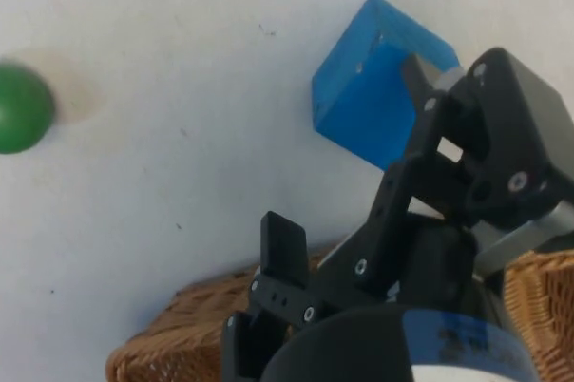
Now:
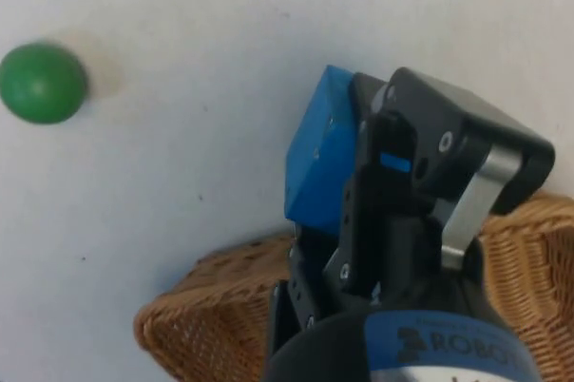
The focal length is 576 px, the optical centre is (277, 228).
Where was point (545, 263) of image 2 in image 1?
[543, 294]
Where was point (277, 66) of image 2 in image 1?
[263, 90]
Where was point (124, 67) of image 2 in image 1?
[94, 90]
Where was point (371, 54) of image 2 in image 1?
hidden
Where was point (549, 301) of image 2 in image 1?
[547, 332]
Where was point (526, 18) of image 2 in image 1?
[532, 41]
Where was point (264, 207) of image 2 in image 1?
[248, 237]
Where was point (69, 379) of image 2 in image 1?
out of view
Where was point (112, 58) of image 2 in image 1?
[81, 80]
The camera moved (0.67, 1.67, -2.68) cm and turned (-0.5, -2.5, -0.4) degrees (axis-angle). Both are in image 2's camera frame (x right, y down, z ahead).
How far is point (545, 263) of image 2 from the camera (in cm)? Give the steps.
In image 1: (543, 294)
Lens distortion: small
Corrected for the turn = (543, 294) rotated by (0.5, 2.5, 0.4) degrees = (573, 292)
Parallax in y = 292 - 263 = 29 px
Pixels from centre = 292 - 228 = 64 px
Depth = (focal length * move down - pixels from centre * move ahead) / parallax = (576 * 1.67 - 64 * (-2.68)) / 29 = (961.92 - (-171.52)) / 29 = 1133.44 / 29 = 39.1 cm
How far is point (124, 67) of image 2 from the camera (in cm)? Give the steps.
In image 1: (94, 90)
Lens distortion: small
Corrected for the turn = (94, 90) rotated by (0.5, 2.5, 0.4) degrees = (122, 85)
Parallax in y = 85 - 67 = 18 px
Pixels from centre = 85 - 228 = -143 px
Depth = (focal length * move down - pixels from centre * move ahead) / parallax = (576 * 1.67 - (-143) * (-2.68)) / 18 = (961.92 - 383.24) / 18 = 578.68 / 18 = 32.1 cm
